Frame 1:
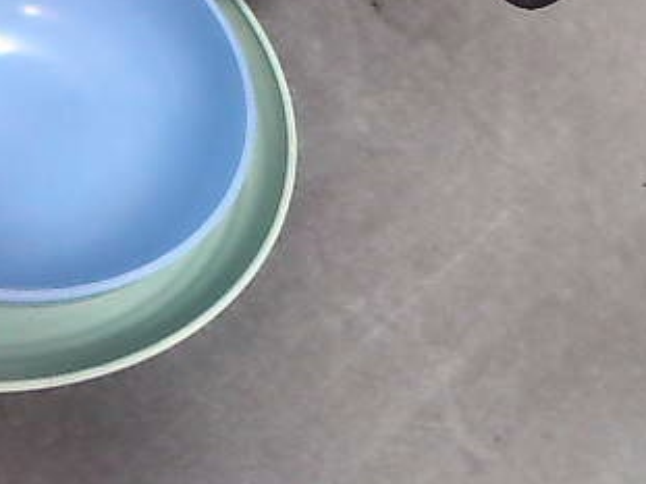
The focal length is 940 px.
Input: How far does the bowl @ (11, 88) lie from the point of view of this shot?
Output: 0.347m or so.
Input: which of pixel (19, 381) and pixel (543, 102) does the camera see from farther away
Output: I'd go with pixel (543, 102).
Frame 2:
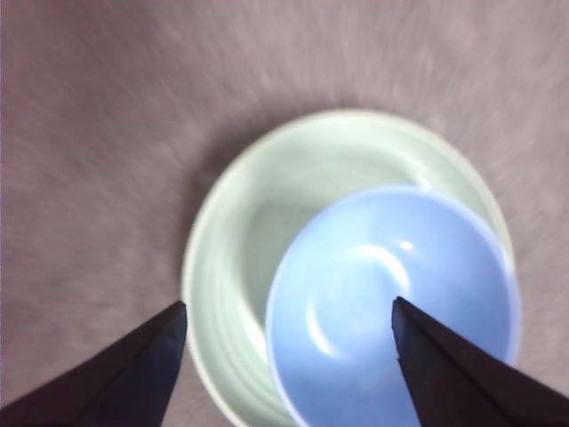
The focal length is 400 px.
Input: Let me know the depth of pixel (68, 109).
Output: 0.223m, roughly.
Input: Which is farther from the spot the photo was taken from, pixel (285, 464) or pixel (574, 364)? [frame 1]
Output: That would be pixel (574, 364).
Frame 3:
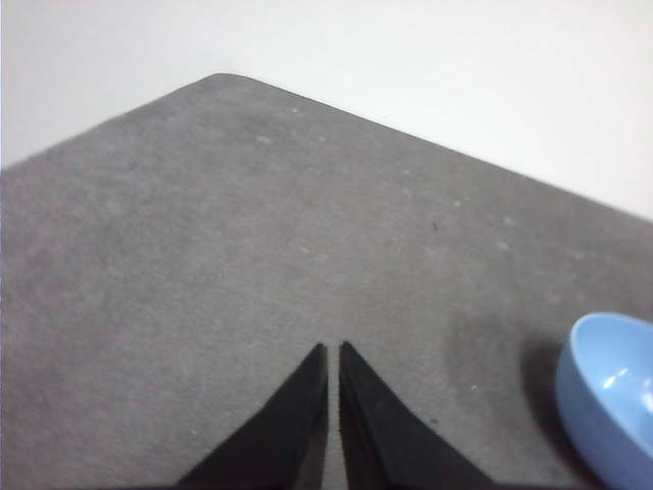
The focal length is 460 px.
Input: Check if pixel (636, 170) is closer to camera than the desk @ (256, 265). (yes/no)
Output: No.
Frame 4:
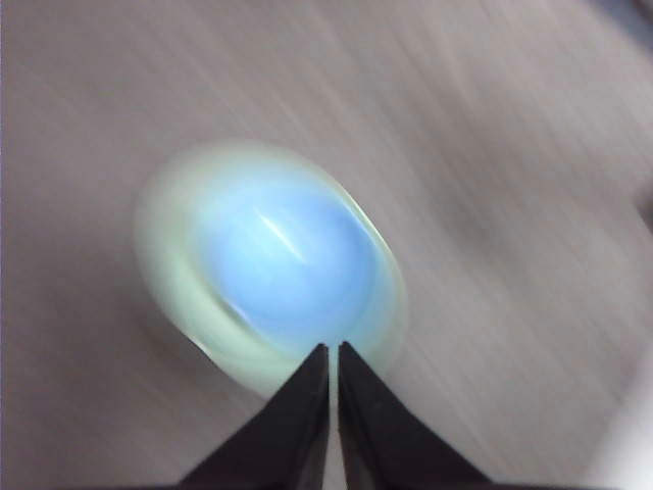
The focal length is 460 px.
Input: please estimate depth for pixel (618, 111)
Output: Estimated at 0.720m.
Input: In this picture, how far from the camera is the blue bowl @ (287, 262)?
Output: 0.406m or so.
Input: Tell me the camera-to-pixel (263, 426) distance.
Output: I'd estimate 0.082m.
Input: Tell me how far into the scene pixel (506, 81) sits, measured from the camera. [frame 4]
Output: That's 0.681m.
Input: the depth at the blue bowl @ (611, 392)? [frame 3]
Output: Depth: 0.314m.
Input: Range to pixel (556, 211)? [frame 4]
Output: Around 0.565m.
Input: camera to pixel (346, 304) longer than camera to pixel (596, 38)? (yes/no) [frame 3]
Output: No.
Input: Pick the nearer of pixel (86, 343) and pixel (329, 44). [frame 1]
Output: Pixel (86, 343) is closer.
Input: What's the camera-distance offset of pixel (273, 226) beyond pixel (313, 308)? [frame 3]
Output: 0.068m more distance.
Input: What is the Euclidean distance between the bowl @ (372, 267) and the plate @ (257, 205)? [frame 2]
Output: 0.083m or so.
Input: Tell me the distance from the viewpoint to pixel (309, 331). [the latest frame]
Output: 0.382m, roughly.
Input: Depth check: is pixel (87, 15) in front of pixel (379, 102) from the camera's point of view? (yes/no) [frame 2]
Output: Yes.
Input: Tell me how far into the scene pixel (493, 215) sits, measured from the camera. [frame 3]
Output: 0.541m from the camera.
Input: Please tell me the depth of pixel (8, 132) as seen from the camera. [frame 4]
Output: Maybe 0.426m.
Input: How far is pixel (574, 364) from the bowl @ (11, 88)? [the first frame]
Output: 0.241m
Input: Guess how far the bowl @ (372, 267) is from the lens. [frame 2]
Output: 0.254m from the camera.
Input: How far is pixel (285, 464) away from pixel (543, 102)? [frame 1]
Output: They're about 0.220m apart.
